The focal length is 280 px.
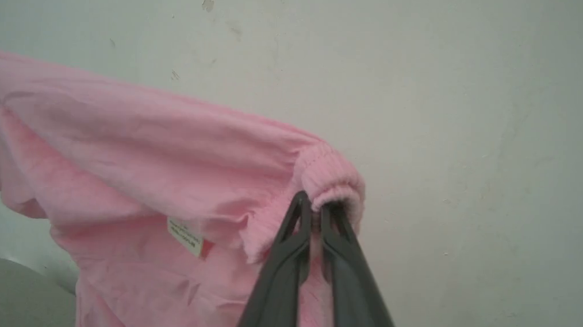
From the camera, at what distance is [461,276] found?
0.848 feet

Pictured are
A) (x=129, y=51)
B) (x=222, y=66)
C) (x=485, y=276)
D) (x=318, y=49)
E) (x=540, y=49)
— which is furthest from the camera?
(x=129, y=51)

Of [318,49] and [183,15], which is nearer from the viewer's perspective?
[318,49]

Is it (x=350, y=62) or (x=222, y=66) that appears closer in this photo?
(x=350, y=62)

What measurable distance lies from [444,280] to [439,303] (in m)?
0.028

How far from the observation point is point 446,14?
9.64 inches

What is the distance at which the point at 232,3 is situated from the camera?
33.6 centimetres

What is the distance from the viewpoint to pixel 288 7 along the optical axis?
310 mm

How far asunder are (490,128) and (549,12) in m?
0.107

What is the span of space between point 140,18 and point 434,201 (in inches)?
16.96

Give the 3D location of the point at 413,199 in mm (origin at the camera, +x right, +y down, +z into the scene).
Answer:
(118, 35, 263)

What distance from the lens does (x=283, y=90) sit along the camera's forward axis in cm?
32.8

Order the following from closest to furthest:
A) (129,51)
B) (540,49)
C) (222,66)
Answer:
(540,49) < (222,66) < (129,51)

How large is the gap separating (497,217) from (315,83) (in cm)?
22.2

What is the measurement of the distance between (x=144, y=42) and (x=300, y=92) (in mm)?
239

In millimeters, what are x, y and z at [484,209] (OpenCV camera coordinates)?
(174, 42, 240)

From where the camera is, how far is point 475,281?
0.836 ft

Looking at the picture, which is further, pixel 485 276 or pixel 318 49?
pixel 318 49

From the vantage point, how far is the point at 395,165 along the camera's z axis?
270 millimetres

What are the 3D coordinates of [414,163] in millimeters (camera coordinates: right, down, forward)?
(118, 0, 261)

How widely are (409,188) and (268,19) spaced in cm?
24.1

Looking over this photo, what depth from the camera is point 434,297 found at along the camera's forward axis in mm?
276

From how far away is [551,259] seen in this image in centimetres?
22.6
